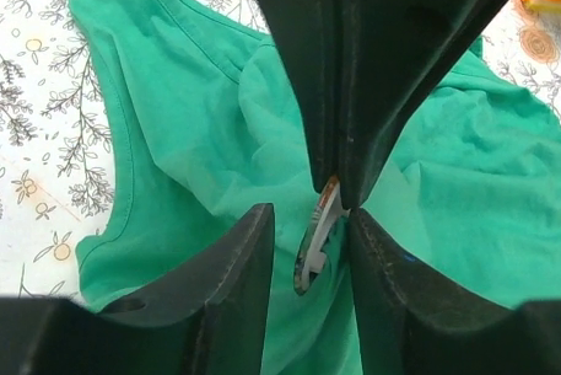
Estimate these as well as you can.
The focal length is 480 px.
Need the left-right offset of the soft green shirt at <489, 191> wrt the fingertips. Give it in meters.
0.119 metres right
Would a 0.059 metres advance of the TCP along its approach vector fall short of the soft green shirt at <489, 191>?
Yes
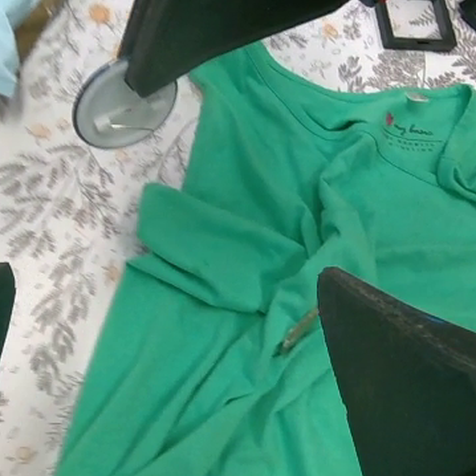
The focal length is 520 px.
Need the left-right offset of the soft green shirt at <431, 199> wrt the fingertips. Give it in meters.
0.217 metres right
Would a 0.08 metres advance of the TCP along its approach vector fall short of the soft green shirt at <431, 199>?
Yes
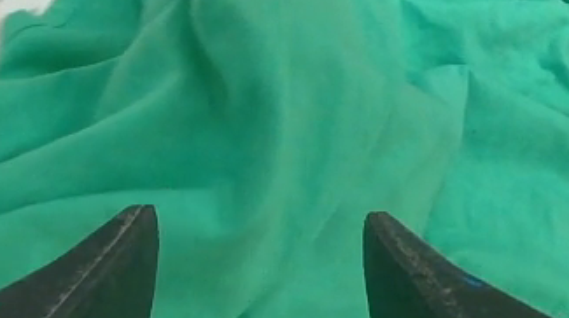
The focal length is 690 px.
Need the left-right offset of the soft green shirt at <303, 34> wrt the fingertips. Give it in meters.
0.011 metres right
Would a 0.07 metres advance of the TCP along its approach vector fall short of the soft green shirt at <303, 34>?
No
